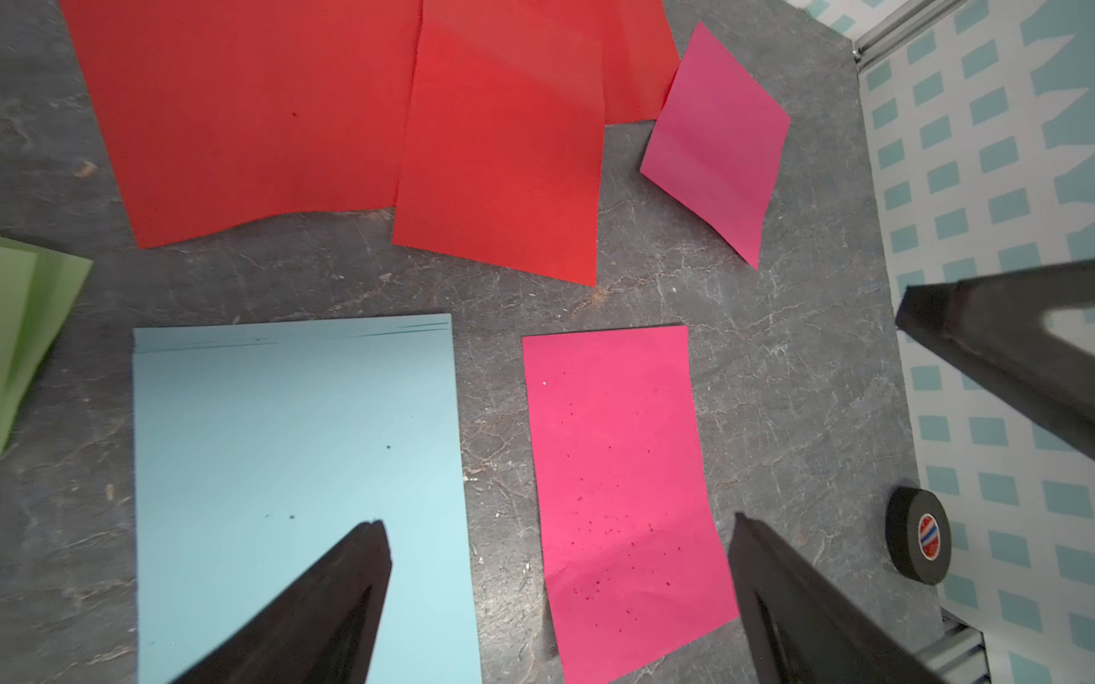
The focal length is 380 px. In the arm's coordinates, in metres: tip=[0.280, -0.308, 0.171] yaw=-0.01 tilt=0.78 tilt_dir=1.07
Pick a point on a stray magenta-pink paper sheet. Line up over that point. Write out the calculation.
Stray magenta-pink paper sheet: at (718, 142)
Going straight down, the gripper lands at: (446, 471)
Error right in the image: about 0.245 m
Error up in the image: about 0.277 m
Image right, in the arm's axes = (cos(yaw), sin(yaw)) = (cos(-0.01), sin(-0.01)) = (1.000, -0.010)
Image up, in the arm's axes = (-sin(yaw), cos(yaw)) = (0.010, 1.000)
Move = error right * image right + error up * image up = 0.245 * (1.000, -0.010) + 0.277 * (0.010, 1.000) = (0.248, 0.275) m
New position = tip + move = (0.280, -0.308) + (0.248, 0.275) = (0.528, -0.033) m
Distance to move = sqrt(0.248^2 + 0.275^2) = 0.370 m
Lined up to begin with (within 0.02 m)? 0.370 >= 0.02, so no
